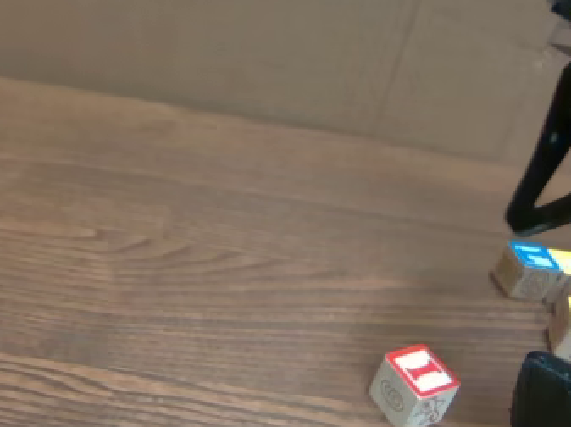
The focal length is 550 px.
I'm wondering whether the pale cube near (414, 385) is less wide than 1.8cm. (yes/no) No
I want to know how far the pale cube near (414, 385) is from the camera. 28.0cm
